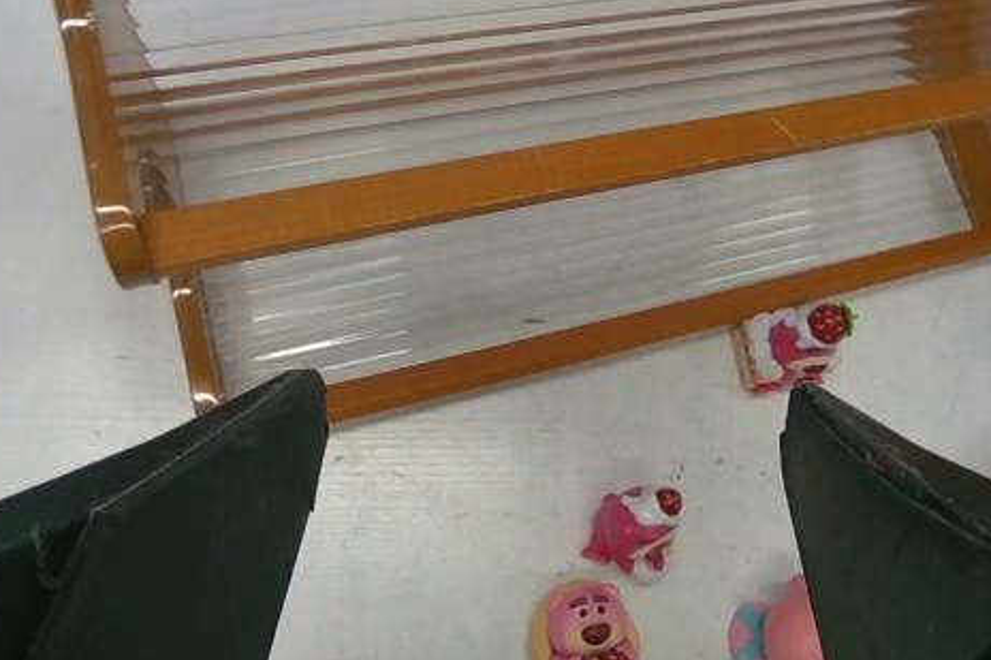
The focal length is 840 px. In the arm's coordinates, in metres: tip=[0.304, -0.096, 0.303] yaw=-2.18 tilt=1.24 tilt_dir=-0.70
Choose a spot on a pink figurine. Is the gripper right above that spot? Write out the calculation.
Pink figurine: at (637, 520)
Where the gripper would land: (416, 524)
Offset right in the picture ≈ 0.094 m
Offset up in the picture ≈ 0.001 m
Picture right, in the arm's axes = (cos(yaw), sin(yaw)) = (cos(-2.18), sin(-2.18)) = (-0.572, -0.820)
Picture up, in the arm's axes = (-sin(yaw), cos(yaw)) = (0.820, -0.572)
Move = offset right × picture right + offset up × picture up = 0.094 × (-0.572, -0.820) + 0.001 × (0.820, -0.572) = (-0.053, -0.078) m
New position = tip + move = (0.304, -0.096) + (-0.053, -0.078) = (0.251, -0.174) m
Distance to move = √((-0.053)² + (-0.078)²) = 0.094 m
Lined up (within 0.02 m)? 0.094 ≥ 0.02, so no
